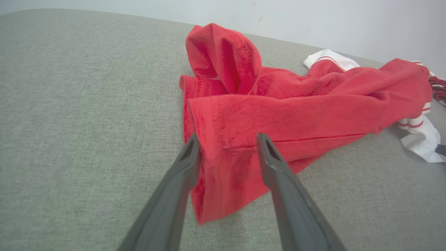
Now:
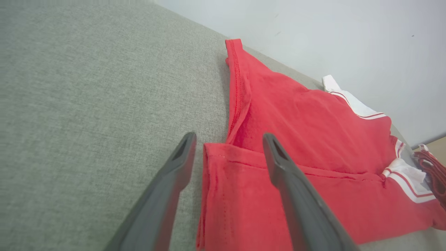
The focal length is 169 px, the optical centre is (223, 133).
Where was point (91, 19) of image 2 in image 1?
[109, 28]
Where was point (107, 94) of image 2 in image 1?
[128, 61]
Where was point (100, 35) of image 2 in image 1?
[116, 35]
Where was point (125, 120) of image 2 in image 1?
[142, 71]
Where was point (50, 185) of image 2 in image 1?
[102, 104]
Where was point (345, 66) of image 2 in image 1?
[334, 27]
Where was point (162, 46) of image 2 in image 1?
[160, 34]
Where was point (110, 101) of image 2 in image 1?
[131, 64]
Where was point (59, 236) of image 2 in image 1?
[110, 126]
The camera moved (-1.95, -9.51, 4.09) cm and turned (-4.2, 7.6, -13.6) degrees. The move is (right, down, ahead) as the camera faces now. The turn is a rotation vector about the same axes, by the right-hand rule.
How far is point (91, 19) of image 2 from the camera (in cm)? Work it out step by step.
In image 1: (109, 28)
Lens distortion: too large to triangulate
Depth by eye ≈ 17.2 cm
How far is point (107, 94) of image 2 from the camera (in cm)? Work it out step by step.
In image 1: (128, 61)
Lens distortion: small
With the camera's turn undone = (128, 61) rotated by (4.2, -7.6, 13.6) degrees = (116, 13)
Parallax in y = 13 - 94 = -81 px
Pixels from centre = 13 - 133 = -120 px
Depth = (focal length × move down - pixels from centre × move ahead) / parallax = (169 × (-9.51) - (-120) × 4.09) / (-81) = (-1607.19 - (-490.8)) / (-81) = -1116.39 / (-81) = 13.8 cm
